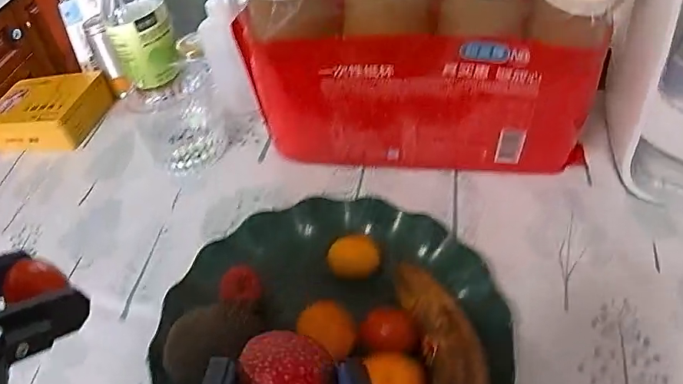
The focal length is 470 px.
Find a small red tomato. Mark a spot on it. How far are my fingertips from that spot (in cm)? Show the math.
Where the fingertips would meet: pixel (290, 378), depth ≈ 12.9 cm
Small red tomato: pixel (389, 329), depth ≈ 28.2 cm
Forward = object depth − fingertip depth = 28.2 − 12.9 = 15.3 cm
Right of the fingertips ≈ 6.2 cm
Down from the fingertips ≈ 1.3 cm
Straight-line distance = √(forward² + right² + down²) = √(15.3² + 6.2² + 1.3²) = 16.6 cm
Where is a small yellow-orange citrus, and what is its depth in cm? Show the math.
Position in the image: (352, 255)
Edges: (326, 256), (381, 256)
Size in pixels = 381 − 326 = 55 px
Actual size ≈ 3.9 cm
Depth = focal length × actual size / size in pixels = 470 × 3.9 / 55 = 33.3 cm
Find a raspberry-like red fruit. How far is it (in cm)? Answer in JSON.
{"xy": [240, 286], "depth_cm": 32.6}
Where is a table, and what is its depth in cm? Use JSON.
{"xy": [669, 336], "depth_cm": 26.4}
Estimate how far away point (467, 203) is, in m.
0.37
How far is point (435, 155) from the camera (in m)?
0.38
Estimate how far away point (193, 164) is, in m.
0.45
